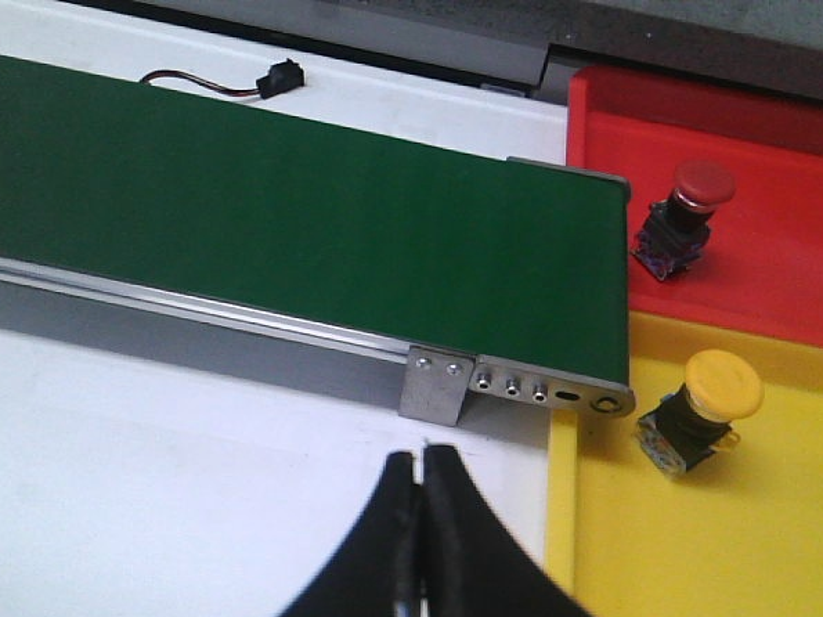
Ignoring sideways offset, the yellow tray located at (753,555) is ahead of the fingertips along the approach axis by 195 mm.
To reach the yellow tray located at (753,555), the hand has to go right.
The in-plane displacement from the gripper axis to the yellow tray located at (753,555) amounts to 171 mm right and 172 mm down.
